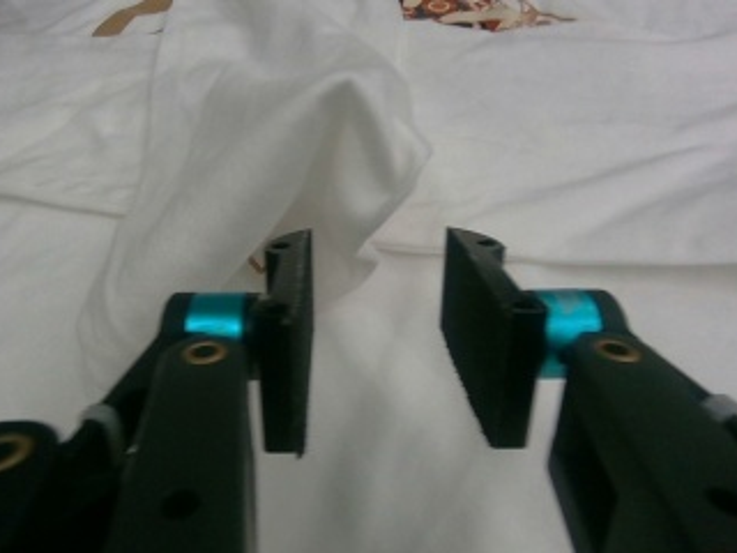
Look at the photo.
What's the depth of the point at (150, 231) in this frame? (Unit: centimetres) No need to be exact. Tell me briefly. 16 centimeters, roughly.
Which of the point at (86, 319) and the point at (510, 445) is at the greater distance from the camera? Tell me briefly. It's the point at (86, 319).
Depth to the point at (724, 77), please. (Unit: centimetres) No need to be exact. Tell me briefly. The camera is 25 centimeters from the point at (724, 77).
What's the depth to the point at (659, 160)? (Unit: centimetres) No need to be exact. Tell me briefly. Looks like 19 centimeters.
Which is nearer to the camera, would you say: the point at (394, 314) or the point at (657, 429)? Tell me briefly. That would be the point at (657, 429).
